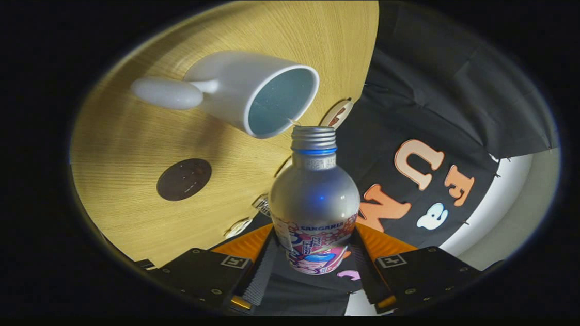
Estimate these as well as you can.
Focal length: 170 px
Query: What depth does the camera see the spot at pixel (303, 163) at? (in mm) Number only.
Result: 104
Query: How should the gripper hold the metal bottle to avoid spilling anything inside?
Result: Grip its body gently and keep it upright.
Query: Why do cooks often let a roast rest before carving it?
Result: So it keeps more of its juices.
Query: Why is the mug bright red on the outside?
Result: It isn't red; it's white outside.
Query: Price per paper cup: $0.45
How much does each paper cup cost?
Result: $0.45
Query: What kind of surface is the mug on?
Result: The mug is on a light wood-grain surface.
